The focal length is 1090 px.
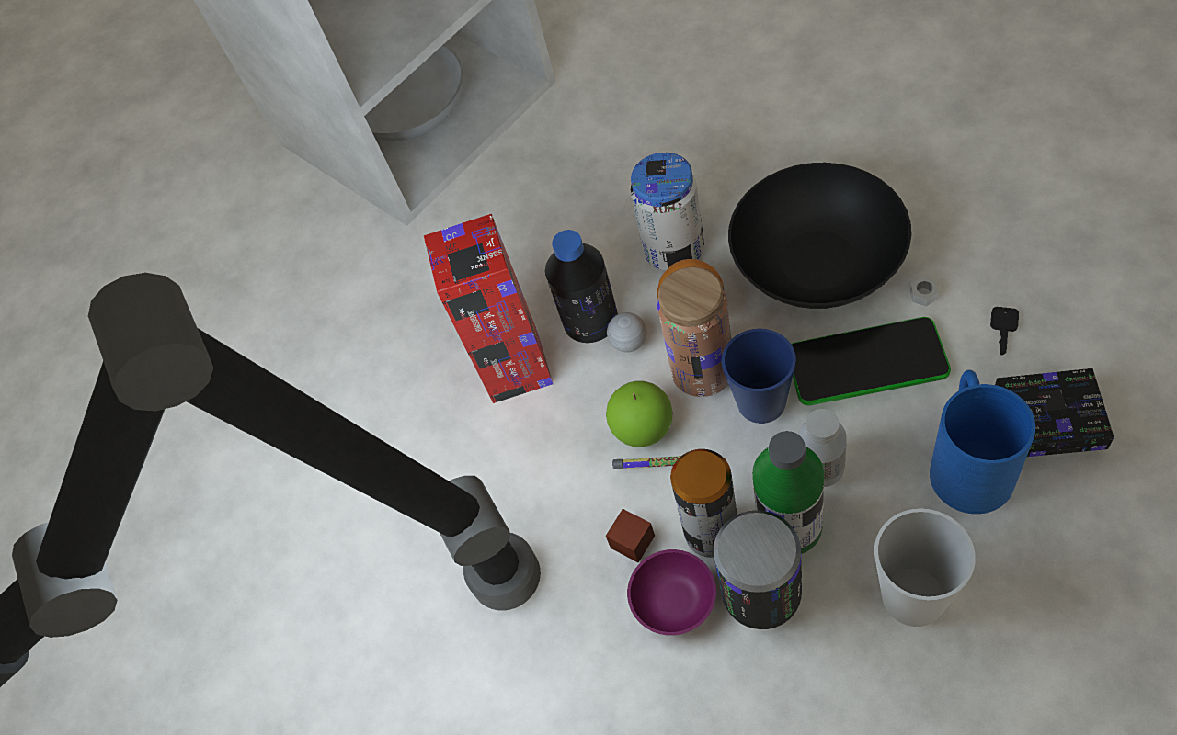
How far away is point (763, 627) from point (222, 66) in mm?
1093

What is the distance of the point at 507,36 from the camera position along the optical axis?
138.3 centimetres

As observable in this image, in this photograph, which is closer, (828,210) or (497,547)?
(497,547)

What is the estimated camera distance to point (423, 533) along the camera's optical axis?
43.84 inches

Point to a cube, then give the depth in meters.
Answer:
[630,535], 1.040 meters

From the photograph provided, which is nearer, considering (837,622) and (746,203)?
(837,622)

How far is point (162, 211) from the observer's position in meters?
1.414

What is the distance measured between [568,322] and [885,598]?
43.4 cm

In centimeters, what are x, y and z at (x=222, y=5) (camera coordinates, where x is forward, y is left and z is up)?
(118.9, 39.8, 39.3)

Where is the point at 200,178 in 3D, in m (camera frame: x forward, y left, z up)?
(1.434, 0.508, 0.248)

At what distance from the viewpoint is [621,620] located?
1031 millimetres

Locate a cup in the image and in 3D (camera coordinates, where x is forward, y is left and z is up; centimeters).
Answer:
(759, 369), at (111.6, -17.5, -0.2)

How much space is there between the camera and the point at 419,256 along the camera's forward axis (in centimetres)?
130.2

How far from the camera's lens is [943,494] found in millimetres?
1026

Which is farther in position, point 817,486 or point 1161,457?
point 1161,457

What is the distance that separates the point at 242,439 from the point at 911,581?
0.720 metres

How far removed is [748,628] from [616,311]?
376mm

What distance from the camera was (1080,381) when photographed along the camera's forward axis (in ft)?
3.437

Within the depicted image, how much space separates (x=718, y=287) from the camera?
102.6 centimetres
